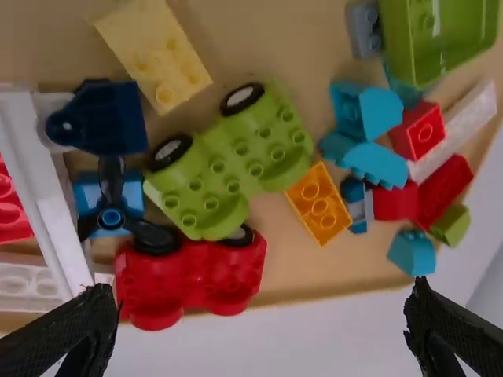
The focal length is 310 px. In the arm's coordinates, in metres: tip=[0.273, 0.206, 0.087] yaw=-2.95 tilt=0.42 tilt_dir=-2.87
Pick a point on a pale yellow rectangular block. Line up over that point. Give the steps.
Pale yellow rectangular block: pixel (153, 54)
Going straight down, the gripper lands at: (193, 193)
Offset right in the picture ≈ -0.011 m
Offset up in the picture ≈ 0.070 m
Picture right, in the arm's axes = (cos(yaw), sin(yaw)) = (cos(-2.95), sin(-2.95)) = (-0.982, -0.190)
Picture up, in the arm's axes = (-sin(yaw), cos(yaw)) = (0.190, -0.982)
Move = offset right × picture right + offset up × picture up = -0.011 × (-0.982, -0.190) + 0.070 × (0.190, -0.982) = (0.024, -0.067) m
New position = tip + move = (0.273, 0.206) + (0.024, -0.067) = (0.297, 0.139) m
Length of the move = √(0.024² + (-0.067)²) = 0.071 m
Lined up to begin with (within 0.02 m)? 0.071 ≥ 0.02, so no
